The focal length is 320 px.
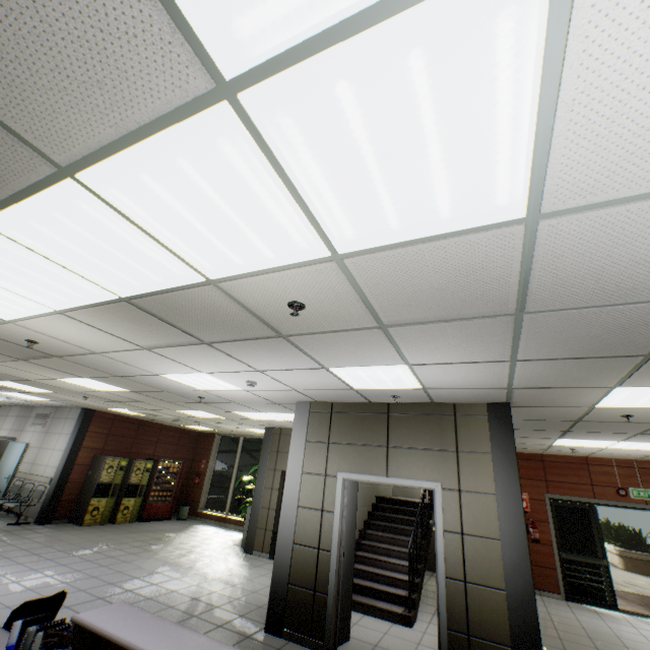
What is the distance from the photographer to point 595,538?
8156 mm

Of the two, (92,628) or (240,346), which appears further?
(240,346)

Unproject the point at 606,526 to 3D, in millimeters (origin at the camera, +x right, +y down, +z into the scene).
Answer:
(16707, 11951, 19266)

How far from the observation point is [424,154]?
1289 millimetres

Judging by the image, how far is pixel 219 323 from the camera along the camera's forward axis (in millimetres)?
3057

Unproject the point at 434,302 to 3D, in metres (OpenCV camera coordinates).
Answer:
(0.77, -0.16, 2.30)

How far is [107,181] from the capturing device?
159 cm

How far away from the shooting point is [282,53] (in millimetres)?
1037

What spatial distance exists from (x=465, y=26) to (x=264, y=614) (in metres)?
7.05

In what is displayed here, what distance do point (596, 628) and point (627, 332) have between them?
24.7ft

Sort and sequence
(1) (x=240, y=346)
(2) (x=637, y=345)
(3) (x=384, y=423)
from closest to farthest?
(2) (x=637, y=345) < (1) (x=240, y=346) < (3) (x=384, y=423)

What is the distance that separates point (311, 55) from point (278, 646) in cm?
608

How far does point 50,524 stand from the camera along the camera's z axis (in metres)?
9.38

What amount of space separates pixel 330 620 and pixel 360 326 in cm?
423

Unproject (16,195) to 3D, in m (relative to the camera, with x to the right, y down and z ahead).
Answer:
(-1.68, -0.71, 1.77)

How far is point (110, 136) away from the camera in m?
1.36

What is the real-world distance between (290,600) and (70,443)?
928 cm

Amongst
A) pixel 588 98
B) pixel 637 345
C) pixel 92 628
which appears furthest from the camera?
pixel 637 345

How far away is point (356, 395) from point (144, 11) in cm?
474

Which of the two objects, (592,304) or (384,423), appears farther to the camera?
(384,423)

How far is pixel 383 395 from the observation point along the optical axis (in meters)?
4.94

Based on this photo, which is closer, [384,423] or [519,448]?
[384,423]

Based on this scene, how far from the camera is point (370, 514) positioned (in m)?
8.16
